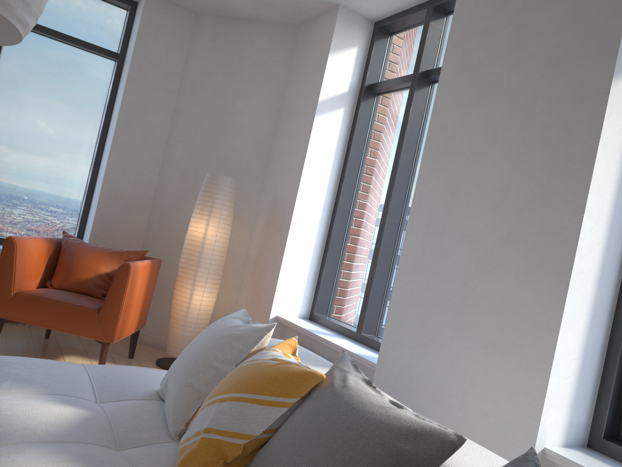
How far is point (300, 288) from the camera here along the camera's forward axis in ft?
13.6

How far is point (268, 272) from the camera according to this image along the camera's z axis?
165 inches

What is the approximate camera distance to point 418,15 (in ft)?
12.7

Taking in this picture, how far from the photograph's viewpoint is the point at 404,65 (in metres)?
4.02

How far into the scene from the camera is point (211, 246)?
4.15 m

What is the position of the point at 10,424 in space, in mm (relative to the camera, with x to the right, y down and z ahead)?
(-920, 585, 1650)

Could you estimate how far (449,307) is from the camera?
2552 mm

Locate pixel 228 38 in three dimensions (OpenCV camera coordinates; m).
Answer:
(-0.73, -1.74, 4.79)

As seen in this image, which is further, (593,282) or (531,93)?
(531,93)

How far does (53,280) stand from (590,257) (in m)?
3.41

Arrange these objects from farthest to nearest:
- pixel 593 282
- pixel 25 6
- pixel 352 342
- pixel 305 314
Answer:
pixel 305 314, pixel 352 342, pixel 593 282, pixel 25 6

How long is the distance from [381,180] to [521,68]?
161 cm

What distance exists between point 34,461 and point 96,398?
0.65 metres

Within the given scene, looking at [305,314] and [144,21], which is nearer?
[305,314]

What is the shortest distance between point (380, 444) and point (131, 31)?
15.5 ft

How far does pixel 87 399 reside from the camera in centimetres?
203

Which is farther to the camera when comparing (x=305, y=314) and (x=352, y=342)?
(x=305, y=314)

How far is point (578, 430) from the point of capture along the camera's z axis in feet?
7.16

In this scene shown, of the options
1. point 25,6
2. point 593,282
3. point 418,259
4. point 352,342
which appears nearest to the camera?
point 25,6

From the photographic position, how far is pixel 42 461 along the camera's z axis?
4.76 ft

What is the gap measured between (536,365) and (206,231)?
2687 millimetres

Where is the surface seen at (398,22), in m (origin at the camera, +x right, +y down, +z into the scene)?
(0.66, -1.58, 4.04)

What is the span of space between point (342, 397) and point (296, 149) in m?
3.02
